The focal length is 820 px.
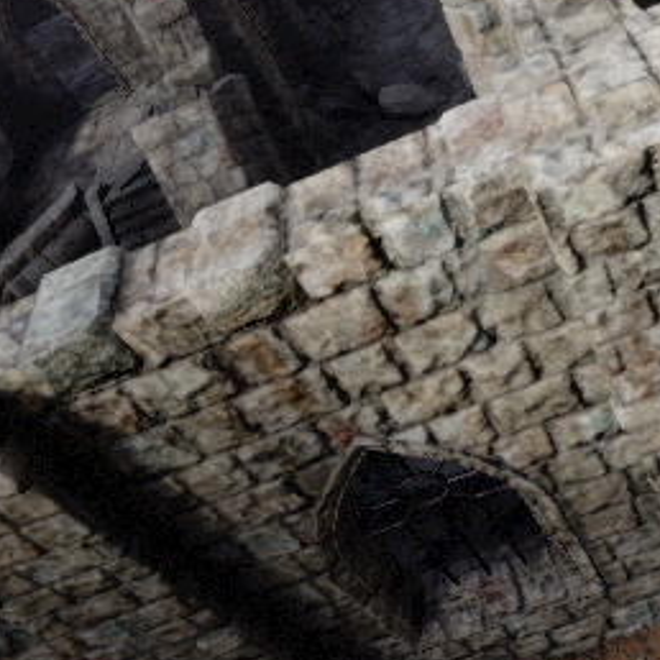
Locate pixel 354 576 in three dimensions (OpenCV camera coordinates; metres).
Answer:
(0.27, 2.23, 7.52)

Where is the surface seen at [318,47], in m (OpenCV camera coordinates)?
(-0.15, -6.89, 20.05)

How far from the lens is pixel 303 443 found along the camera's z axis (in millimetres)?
6110

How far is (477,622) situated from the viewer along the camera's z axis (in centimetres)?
823

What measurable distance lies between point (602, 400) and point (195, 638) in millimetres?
3994

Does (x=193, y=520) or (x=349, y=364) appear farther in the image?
(x=193, y=520)

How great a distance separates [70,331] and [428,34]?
1644 centimetres

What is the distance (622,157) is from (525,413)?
2468 millimetres

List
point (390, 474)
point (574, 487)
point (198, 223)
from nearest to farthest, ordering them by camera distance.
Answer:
point (198, 223) < point (574, 487) < point (390, 474)

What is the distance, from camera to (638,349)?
5015 millimetres

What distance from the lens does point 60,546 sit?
622 cm

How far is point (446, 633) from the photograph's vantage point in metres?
8.33

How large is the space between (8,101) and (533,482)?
76.4 feet

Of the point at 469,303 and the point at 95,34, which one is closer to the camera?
the point at 469,303

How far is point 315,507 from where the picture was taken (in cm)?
667

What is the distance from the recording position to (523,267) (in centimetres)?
499

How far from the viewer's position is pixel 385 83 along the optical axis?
18.1m

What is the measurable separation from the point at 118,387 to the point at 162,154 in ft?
23.5

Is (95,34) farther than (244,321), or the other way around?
(95,34)

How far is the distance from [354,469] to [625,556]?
3044 millimetres

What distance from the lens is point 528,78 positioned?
15.9ft

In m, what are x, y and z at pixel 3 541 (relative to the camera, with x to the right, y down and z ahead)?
(-2.18, 1.45, 6.14)

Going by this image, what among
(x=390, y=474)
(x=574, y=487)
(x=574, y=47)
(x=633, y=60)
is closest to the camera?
(x=633, y=60)
